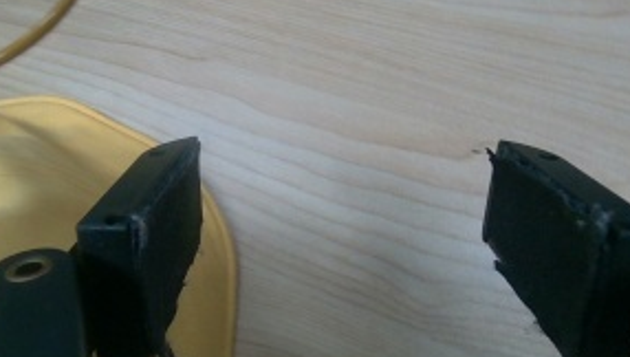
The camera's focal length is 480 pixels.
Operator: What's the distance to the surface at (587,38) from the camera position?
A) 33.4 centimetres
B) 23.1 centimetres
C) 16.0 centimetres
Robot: B
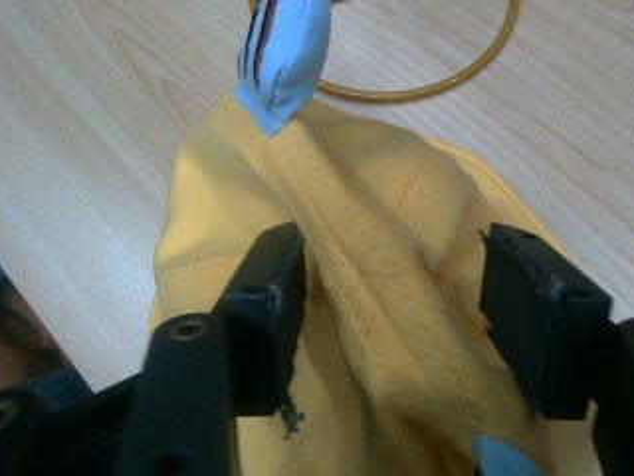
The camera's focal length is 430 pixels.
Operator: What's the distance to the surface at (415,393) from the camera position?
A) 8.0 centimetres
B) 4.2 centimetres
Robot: A
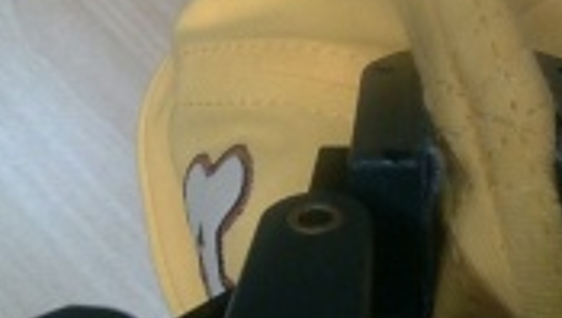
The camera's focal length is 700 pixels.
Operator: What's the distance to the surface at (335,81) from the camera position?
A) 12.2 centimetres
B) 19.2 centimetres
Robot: A
